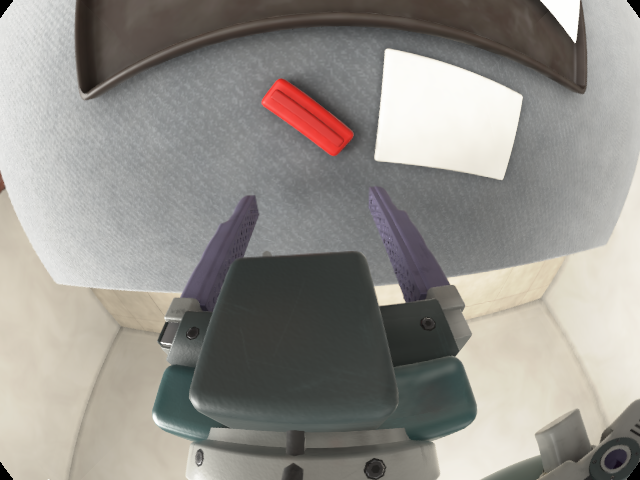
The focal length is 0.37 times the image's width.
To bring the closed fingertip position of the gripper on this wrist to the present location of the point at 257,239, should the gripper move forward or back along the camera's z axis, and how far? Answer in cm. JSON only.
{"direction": "forward", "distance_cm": 5.3}

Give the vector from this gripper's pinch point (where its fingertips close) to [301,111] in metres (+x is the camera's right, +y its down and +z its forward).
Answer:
(-0.007, -0.057, -0.027)

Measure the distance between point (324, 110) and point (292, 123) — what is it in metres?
0.024

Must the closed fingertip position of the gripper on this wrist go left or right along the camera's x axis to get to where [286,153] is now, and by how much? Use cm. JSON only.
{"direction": "left", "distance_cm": 2.1}

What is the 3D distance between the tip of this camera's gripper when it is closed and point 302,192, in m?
0.030

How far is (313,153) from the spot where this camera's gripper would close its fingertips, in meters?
0.039

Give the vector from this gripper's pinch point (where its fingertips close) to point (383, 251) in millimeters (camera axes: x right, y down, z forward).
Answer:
(69, 40, 65)

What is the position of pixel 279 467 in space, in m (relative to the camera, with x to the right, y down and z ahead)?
(-0.006, 0.034, 0.023)

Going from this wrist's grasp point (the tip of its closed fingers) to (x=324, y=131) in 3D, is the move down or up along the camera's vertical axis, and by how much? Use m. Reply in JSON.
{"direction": "up", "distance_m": 0.045}

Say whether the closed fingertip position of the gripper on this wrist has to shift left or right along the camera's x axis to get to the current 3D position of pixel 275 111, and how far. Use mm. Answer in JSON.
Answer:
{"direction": "left", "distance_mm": 25}

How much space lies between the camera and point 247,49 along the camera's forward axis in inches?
4.83

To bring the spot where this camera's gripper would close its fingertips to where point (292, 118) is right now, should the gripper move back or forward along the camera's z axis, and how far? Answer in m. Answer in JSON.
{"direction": "back", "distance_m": 0.022}

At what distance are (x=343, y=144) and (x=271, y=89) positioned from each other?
64mm

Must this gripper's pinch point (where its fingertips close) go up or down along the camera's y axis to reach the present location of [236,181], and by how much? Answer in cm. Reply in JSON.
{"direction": "up", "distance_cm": 2.1}

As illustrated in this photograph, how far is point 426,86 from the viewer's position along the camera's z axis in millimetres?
135

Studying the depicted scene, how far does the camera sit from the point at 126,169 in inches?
6.55

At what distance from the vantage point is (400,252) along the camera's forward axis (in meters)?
0.102

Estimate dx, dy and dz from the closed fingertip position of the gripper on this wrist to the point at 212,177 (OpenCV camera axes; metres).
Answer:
(-0.086, -0.025, 0.014)

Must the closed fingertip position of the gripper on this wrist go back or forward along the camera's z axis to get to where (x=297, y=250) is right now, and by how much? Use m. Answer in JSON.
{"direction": "forward", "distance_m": 0.061}

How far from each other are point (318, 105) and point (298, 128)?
0.070ft
